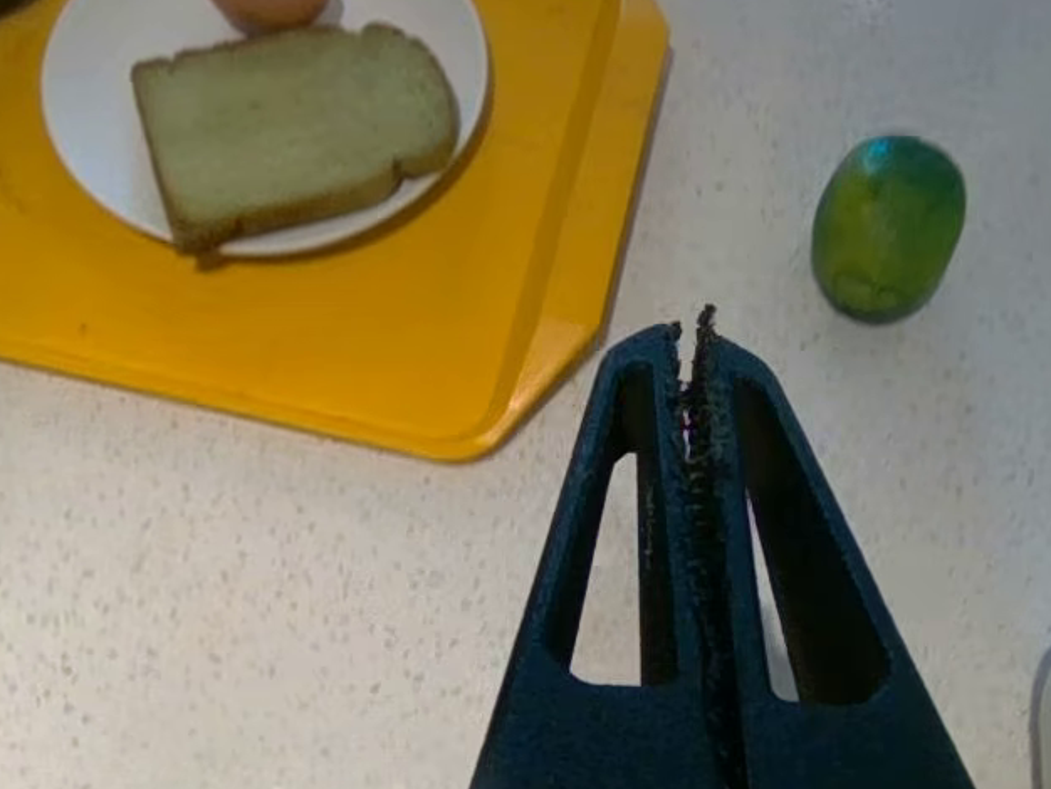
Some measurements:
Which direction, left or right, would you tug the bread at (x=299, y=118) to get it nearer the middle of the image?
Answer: right
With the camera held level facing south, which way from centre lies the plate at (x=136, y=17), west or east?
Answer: east
